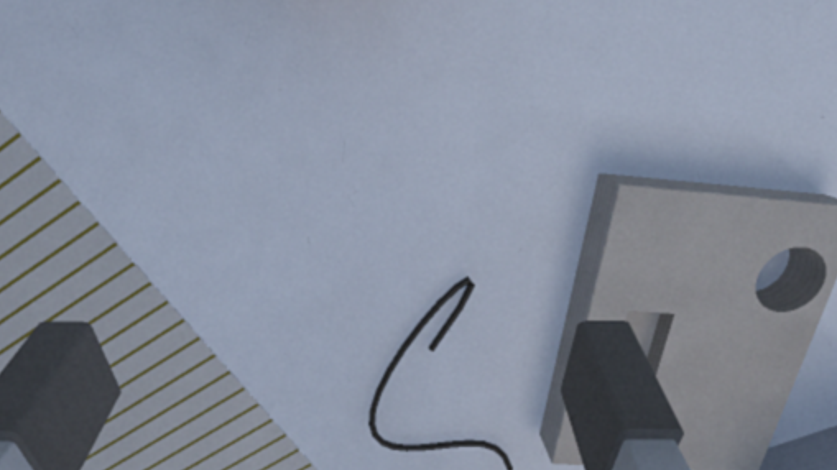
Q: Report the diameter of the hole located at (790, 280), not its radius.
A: about 3.3 cm
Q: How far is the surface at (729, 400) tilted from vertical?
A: about 90°
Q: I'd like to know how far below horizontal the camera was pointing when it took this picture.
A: about 72°
